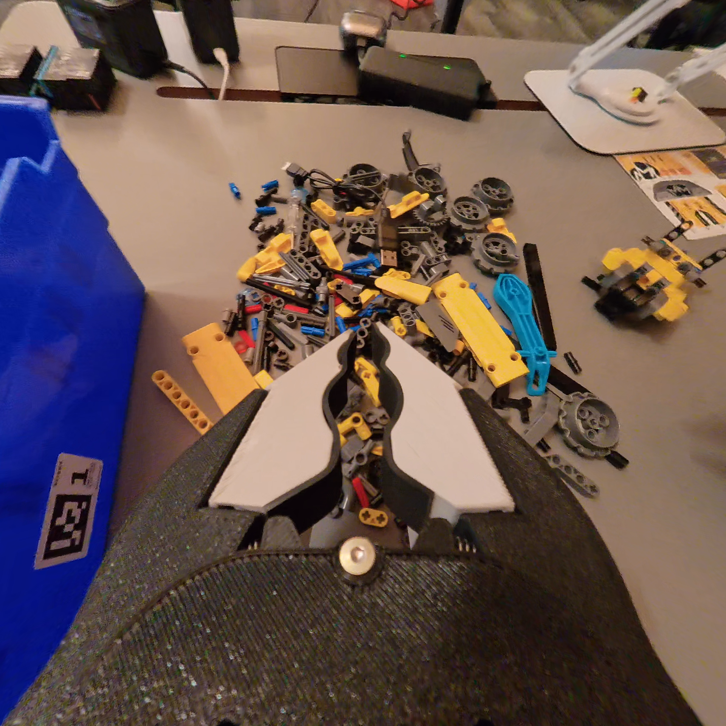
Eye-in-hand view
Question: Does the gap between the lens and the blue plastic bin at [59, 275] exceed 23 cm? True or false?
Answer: False

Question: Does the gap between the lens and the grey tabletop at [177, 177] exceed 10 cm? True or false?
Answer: True

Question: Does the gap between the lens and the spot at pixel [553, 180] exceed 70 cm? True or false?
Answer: False

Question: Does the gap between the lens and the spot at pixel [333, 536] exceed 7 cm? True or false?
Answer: True

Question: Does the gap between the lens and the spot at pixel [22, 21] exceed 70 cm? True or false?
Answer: False

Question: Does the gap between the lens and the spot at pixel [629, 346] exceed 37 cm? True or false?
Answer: False

